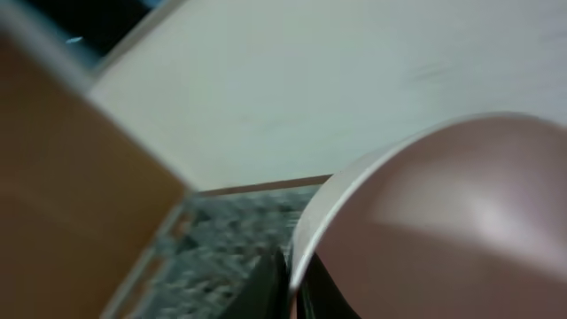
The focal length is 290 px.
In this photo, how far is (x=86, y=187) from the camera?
1.967 feet

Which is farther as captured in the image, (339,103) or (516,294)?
(339,103)

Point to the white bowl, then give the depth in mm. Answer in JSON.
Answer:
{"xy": [443, 221], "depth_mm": 121}

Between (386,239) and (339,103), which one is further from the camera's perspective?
(339,103)

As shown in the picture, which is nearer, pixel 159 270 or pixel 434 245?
pixel 434 245

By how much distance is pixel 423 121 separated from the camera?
1.237 ft

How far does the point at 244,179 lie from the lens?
653mm

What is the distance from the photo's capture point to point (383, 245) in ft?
0.39

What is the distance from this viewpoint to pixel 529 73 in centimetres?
29.1

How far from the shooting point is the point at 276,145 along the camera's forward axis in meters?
0.53

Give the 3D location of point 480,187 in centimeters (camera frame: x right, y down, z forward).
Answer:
(7.9, 1.1, 11.5)

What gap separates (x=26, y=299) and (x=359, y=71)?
26.51 inches

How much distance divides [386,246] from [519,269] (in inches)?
2.00

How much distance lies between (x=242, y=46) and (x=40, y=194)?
0.48 meters

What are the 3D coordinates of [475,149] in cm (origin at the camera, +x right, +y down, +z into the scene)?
(7.2, -0.4, 10.8)

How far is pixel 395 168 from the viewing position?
4.40 inches

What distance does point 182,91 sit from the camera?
51.2cm

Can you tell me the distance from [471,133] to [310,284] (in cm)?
8.2
